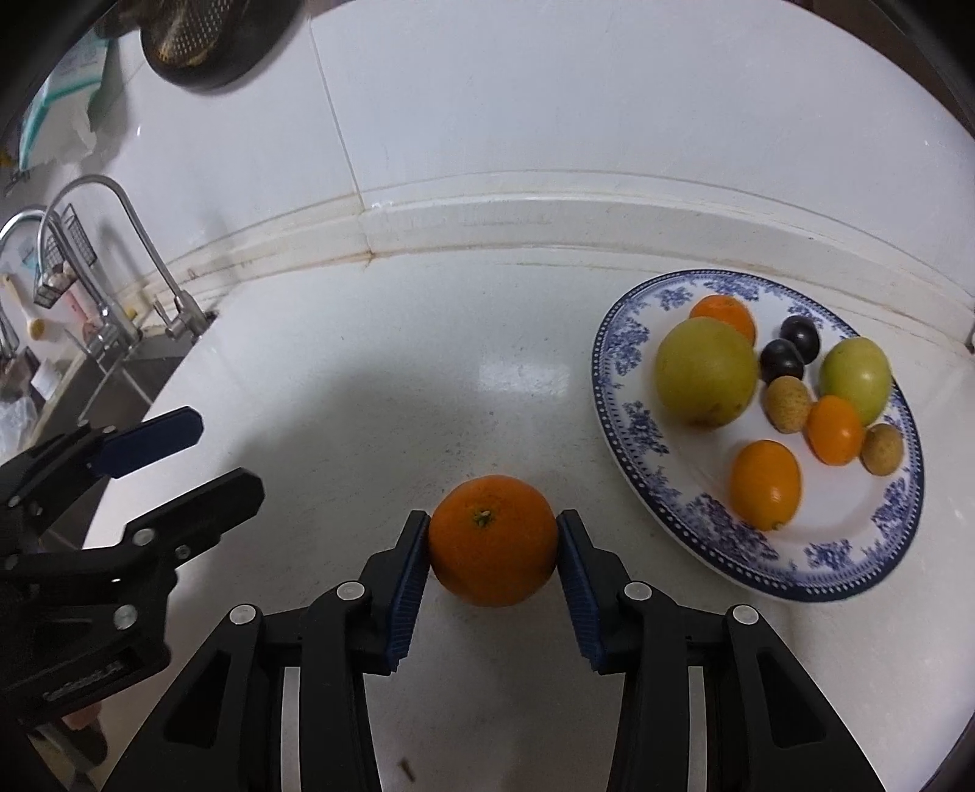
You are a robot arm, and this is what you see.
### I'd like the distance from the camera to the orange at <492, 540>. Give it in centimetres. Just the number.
9.2

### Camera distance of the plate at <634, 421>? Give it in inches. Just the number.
6.1

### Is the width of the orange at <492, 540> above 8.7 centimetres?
no

